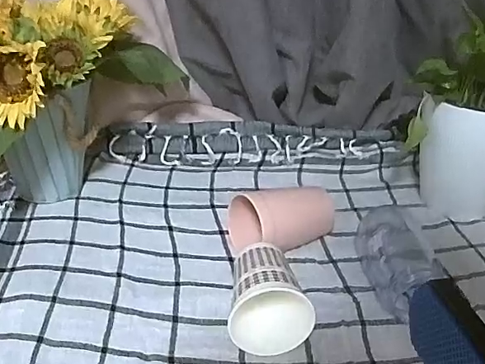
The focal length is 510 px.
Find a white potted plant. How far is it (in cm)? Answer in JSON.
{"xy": [469, 158], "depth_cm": 55.8}
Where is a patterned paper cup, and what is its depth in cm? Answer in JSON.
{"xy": [266, 300], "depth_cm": 39.7}
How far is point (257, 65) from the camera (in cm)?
72.2
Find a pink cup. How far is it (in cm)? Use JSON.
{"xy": [280, 216], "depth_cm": 52.3}
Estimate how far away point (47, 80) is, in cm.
51.6
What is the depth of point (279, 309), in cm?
39.9
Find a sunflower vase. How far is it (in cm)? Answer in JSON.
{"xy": [45, 150], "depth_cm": 61.7}
